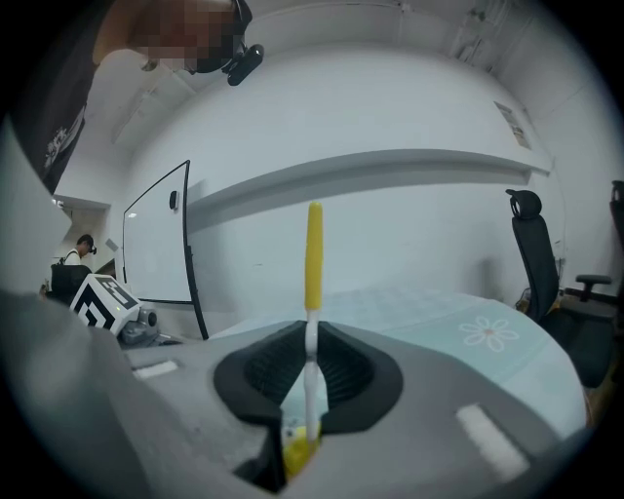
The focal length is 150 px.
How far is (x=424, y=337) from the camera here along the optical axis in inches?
11.69

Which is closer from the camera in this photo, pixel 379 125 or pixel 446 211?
pixel 379 125

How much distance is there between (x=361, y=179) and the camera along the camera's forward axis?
2.854 ft

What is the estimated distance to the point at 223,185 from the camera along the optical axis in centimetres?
83.2

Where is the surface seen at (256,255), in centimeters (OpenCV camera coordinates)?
(-38.8, 5.9, 97.4)

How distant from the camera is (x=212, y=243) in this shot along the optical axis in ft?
3.412

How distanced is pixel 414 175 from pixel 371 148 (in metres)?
0.379

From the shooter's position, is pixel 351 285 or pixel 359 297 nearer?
pixel 359 297

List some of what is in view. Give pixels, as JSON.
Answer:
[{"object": "whiteboard", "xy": [157, 240]}]

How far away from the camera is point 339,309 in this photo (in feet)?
1.992

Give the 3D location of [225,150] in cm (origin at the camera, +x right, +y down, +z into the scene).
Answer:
(-62.5, -69.3, 84.5)

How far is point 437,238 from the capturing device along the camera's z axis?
78.1 centimetres

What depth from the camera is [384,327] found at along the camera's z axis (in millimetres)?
397

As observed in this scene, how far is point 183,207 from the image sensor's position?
0.721 m

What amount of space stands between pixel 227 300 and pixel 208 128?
1.485 m

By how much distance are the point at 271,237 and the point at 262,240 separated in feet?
0.224

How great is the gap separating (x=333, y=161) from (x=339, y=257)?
1.878 ft

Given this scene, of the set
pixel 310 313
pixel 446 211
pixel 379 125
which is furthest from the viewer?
pixel 446 211
